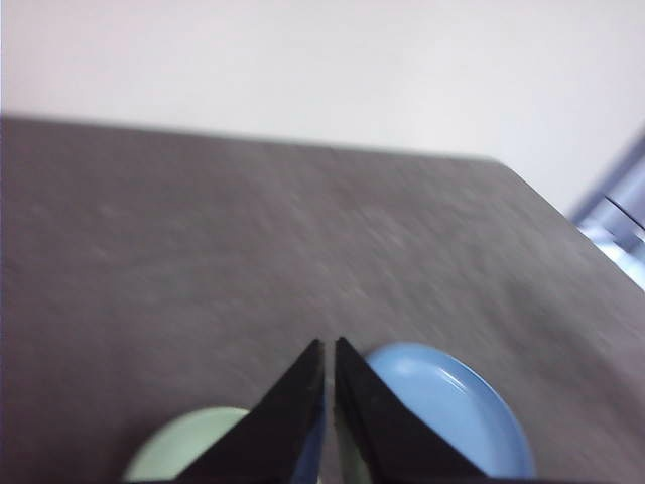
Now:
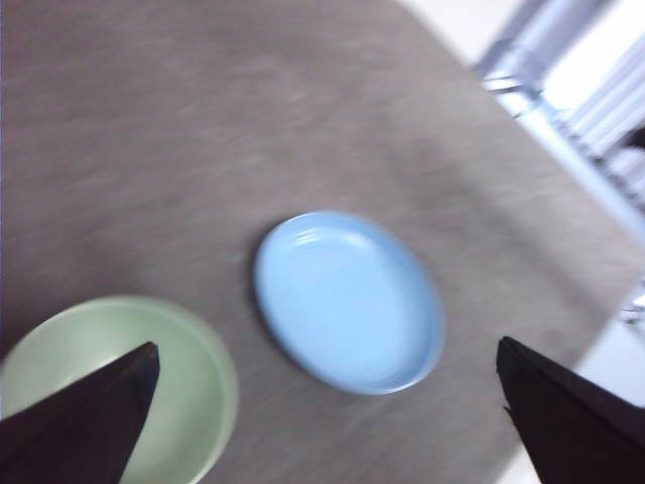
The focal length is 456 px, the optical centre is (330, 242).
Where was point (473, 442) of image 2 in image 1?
out of view
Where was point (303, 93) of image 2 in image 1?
[403, 237]
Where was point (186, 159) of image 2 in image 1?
[301, 289]
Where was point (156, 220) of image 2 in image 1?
[272, 339]
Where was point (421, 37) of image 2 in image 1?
[515, 191]
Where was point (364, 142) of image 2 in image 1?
[457, 283]
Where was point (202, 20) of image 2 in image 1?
[323, 177]
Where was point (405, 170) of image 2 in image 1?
[498, 313]
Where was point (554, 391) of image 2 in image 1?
on the gripper
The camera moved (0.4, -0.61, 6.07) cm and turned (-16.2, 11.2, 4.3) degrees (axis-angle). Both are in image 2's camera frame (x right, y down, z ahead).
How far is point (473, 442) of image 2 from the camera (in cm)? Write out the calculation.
In image 1: out of view, so can't triangulate
Depth by eye: about 44.4 cm
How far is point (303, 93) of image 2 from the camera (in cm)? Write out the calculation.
In image 1: (403, 237)
Lens distortion: small
Corrected for the turn = (403, 237) rotated by (16.2, -11.2, -4.3) degrees = (308, 102)
Shift in y = 102 - 93 = 9 px, too small to triangulate
Depth by eye: about 65.3 cm
